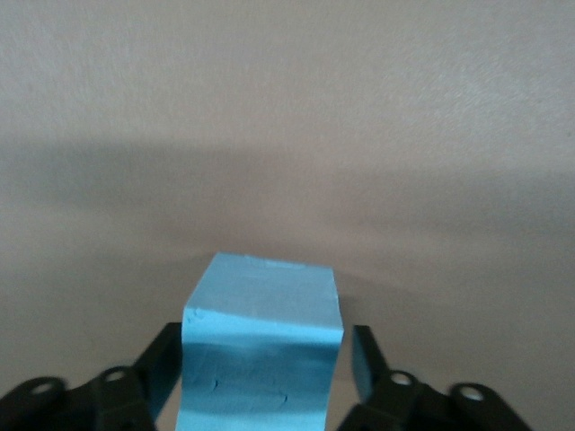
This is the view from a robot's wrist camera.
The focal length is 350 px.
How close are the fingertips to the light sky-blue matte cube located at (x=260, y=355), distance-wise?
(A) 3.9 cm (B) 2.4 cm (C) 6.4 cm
A
